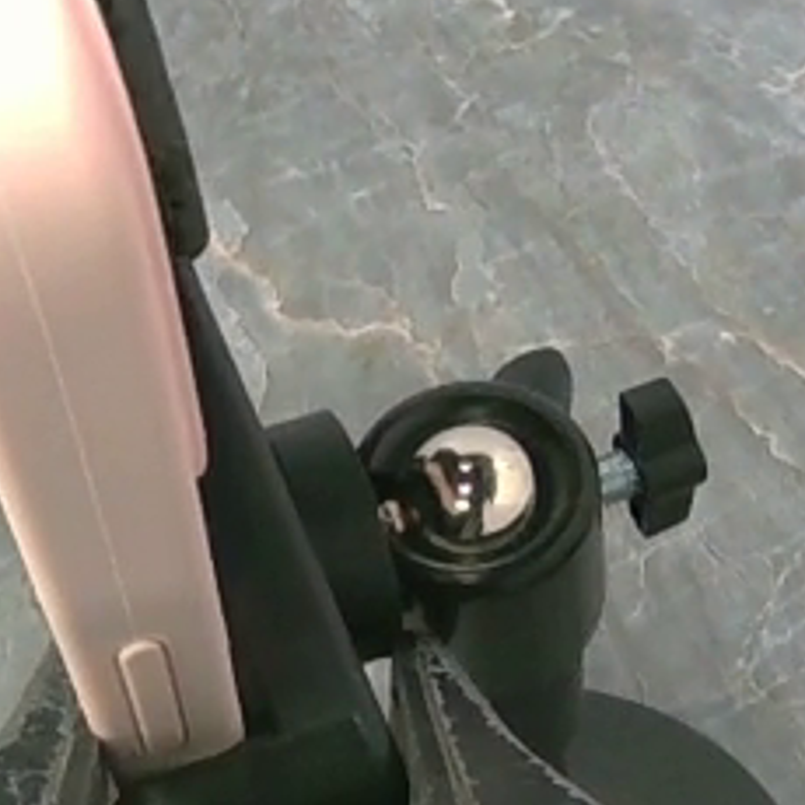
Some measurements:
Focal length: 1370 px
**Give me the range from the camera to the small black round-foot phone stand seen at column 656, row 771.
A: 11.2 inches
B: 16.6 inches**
A

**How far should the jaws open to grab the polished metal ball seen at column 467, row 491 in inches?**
0.6 inches.

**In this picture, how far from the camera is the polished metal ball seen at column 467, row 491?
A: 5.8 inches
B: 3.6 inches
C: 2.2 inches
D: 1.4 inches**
A

